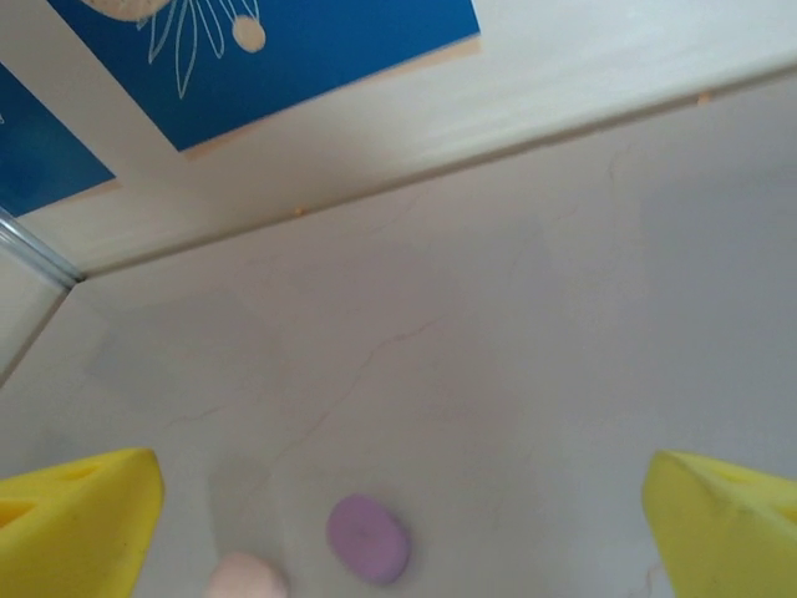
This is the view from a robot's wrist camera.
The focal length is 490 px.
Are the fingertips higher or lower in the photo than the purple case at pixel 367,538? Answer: Higher.
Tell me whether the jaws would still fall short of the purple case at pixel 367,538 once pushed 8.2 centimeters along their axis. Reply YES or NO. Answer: YES.
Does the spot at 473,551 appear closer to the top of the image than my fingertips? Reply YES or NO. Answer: NO.
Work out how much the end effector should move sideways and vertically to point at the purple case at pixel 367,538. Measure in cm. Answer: 2.1 centimeters to the left, then 20.6 centimeters down.
